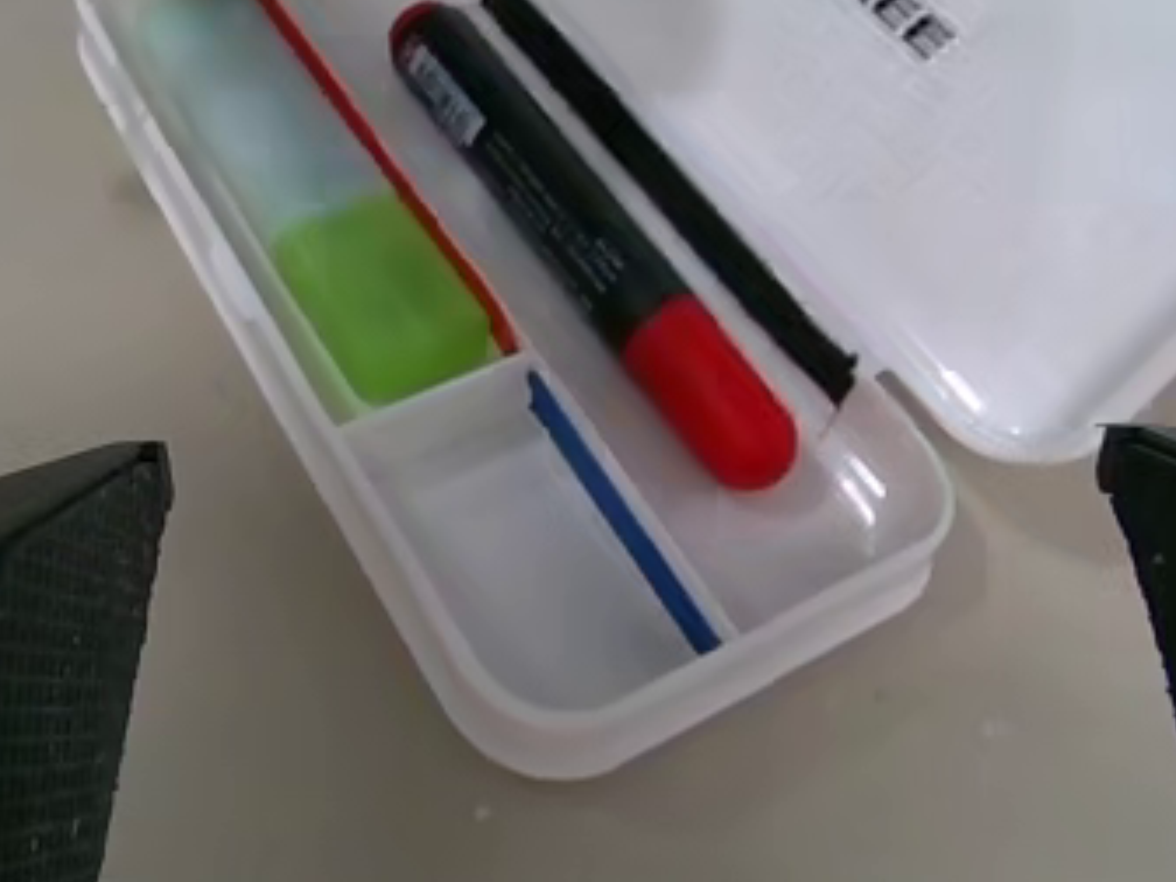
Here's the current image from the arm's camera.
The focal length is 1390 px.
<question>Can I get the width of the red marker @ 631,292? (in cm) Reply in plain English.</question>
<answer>The red marker @ 631,292 is approximately 1.7 cm in width.</answer>
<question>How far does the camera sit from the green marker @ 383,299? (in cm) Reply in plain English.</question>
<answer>The range from the camera to the green marker @ 383,299 is 24.2 cm.</answer>
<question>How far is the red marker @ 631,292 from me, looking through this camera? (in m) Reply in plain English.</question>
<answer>In this image, the depth of the red marker @ 631,292 is roughly 0.247 m.</answer>
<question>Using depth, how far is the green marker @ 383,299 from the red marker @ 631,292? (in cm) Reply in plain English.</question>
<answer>From the green marker @ 383,299 to the red marker @ 631,292 it is 4.4 cm.</answer>
